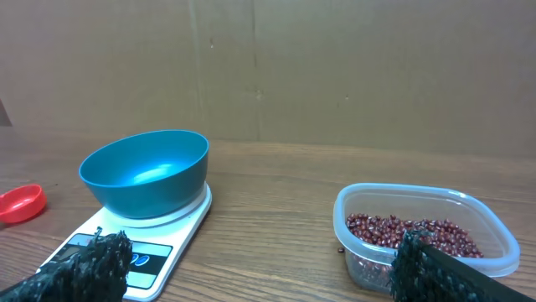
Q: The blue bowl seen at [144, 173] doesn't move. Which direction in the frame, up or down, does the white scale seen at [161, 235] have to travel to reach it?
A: up
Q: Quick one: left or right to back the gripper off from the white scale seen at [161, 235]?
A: right
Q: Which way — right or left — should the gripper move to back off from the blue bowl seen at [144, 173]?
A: right
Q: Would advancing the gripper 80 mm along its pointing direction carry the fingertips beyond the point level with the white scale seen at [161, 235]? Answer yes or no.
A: no
